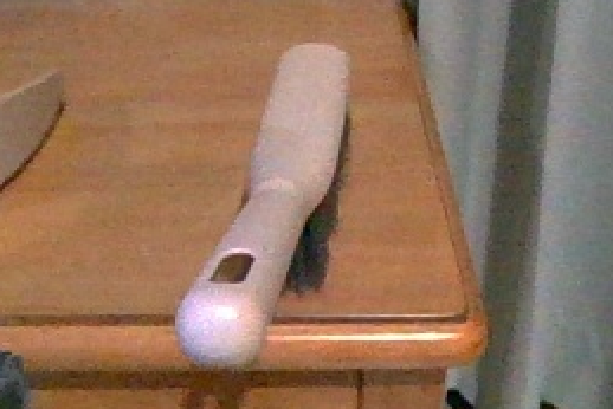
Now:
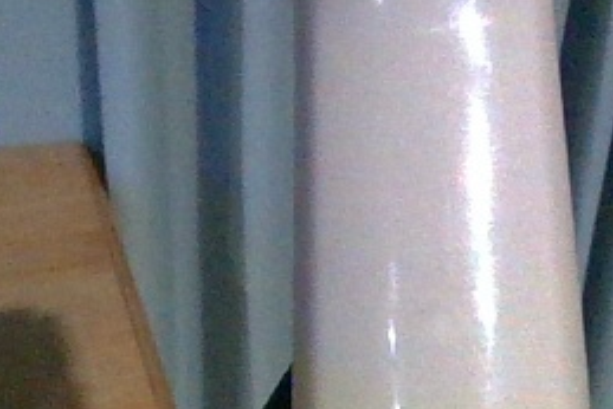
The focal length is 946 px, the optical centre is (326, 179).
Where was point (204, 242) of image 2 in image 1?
[506, 109]
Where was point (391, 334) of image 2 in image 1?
out of view
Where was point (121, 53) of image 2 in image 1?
out of view
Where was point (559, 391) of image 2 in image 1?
moved
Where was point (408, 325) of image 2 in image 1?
out of view
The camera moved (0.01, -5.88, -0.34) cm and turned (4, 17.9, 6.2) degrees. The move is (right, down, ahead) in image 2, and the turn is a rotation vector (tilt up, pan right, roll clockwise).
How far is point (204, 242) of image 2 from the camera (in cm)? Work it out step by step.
Match in image 1: (506, 109)
Lens distortion: small
Without the rotation = (506, 109) rotated by (-4, -17.9, -6.2) degrees = (203, 173)
Disparity in y = 173 - 242 = -69 px
Pixels from centre = 173 - 179 = -6 px
Depth = (focal length * move down - pixels from centre * move ahead) / disparity = (946 * (-5.88) - (-6) * (-0.34)) / (-69) = (-5562.48 - 2.04) / (-69) = -5564.52 / (-69) = 80.6 cm
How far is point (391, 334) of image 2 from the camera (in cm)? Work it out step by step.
Match in image 1: out of view, so can't triangulate
Depth by eye: about 7.1 cm
